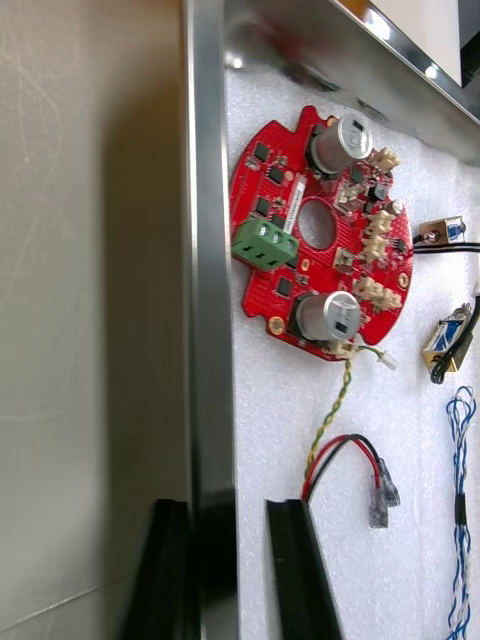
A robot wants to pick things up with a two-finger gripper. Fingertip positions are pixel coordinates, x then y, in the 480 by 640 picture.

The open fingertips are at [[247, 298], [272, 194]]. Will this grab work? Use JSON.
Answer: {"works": true}

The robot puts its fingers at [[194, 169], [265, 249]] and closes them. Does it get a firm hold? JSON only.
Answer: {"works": false, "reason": "finger_hits_object"}

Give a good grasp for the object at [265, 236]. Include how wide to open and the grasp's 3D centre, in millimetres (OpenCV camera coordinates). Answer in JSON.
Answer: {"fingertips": [[248, 284], [272, 207]], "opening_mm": 35, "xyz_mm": [12, -30, 157]}

